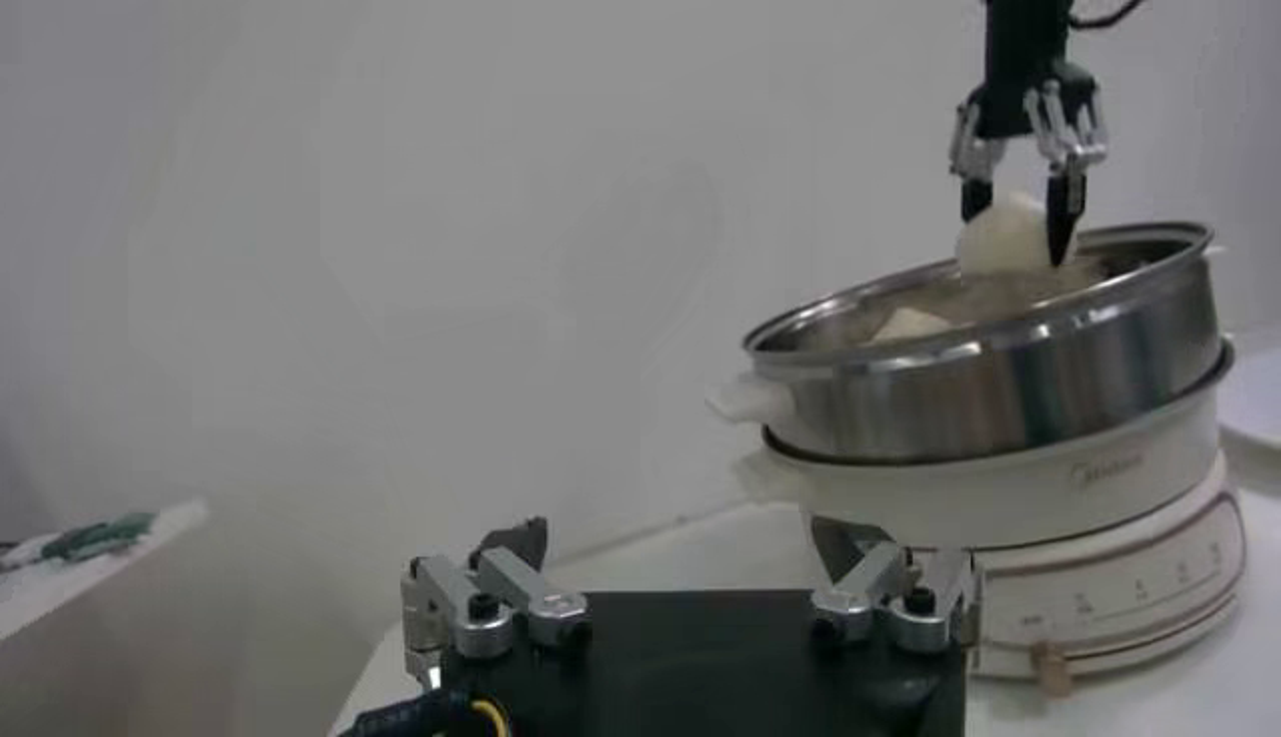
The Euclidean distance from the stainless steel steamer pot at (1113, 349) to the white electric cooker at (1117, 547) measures 11 cm.
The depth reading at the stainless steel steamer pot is 32 cm.
